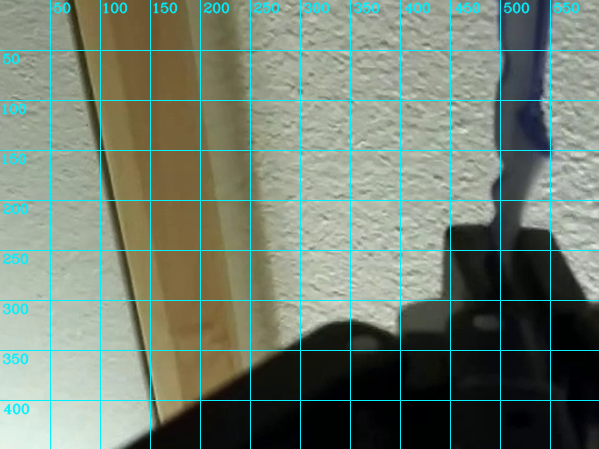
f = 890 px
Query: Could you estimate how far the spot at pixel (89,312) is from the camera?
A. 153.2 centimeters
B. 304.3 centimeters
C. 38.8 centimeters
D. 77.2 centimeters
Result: D. 77.2 centimeters
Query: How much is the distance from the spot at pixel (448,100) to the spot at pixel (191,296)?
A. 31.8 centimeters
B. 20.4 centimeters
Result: B. 20.4 centimeters
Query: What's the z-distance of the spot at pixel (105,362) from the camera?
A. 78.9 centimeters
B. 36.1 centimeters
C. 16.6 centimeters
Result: A. 78.9 centimeters
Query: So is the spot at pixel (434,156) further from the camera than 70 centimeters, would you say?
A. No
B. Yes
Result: A. No
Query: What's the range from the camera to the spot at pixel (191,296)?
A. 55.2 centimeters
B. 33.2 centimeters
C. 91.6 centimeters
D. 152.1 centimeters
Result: A. 55.2 centimeters
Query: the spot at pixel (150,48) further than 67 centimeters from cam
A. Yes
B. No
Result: B. No
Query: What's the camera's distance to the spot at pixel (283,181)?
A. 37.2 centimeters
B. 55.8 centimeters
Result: B. 55.8 centimeters
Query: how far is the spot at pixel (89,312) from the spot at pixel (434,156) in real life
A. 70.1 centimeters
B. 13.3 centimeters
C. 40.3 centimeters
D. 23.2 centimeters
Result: C. 40.3 centimeters
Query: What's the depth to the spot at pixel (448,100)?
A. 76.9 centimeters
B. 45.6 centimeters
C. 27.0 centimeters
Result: B. 45.6 centimeters
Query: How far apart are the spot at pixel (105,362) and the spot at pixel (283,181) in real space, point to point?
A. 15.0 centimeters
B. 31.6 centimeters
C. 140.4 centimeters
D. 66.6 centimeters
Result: B. 31.6 centimeters
